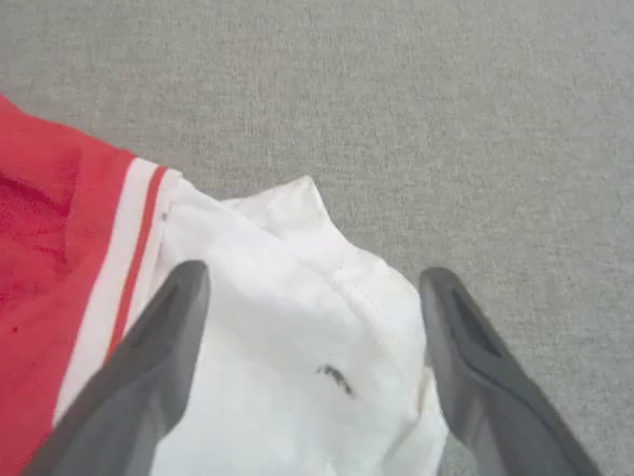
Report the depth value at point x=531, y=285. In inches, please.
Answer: 7.1 inches
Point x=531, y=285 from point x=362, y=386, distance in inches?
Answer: 2.9 inches
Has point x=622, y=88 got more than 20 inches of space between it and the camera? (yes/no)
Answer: no
